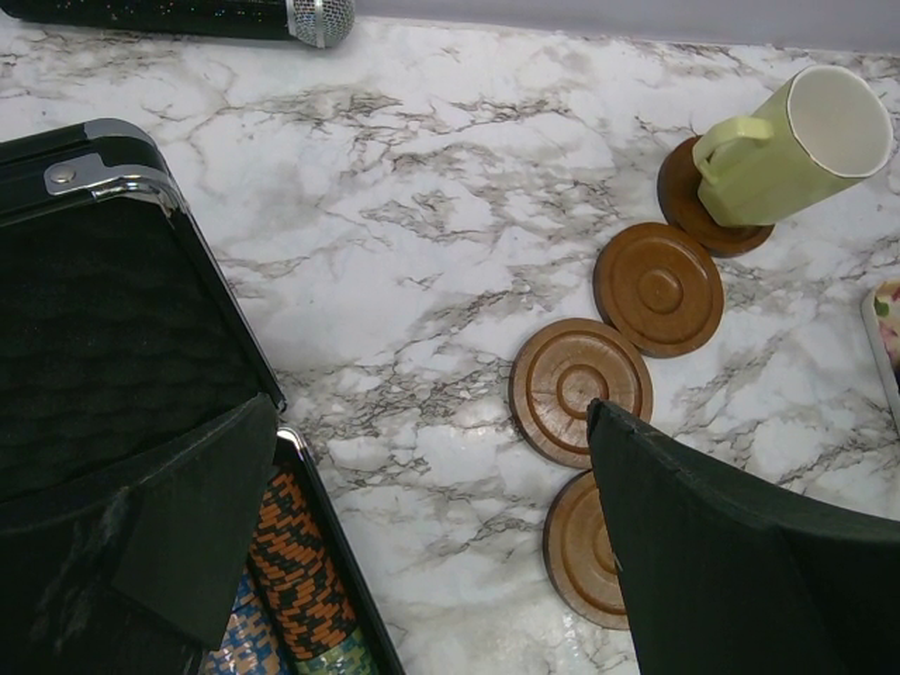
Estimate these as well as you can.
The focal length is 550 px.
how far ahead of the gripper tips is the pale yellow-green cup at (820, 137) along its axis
Something like 26.0 cm.
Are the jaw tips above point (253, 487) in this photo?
Yes.
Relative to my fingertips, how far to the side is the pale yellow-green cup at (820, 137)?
From here, 25.3 cm right.
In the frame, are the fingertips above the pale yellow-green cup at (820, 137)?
No.
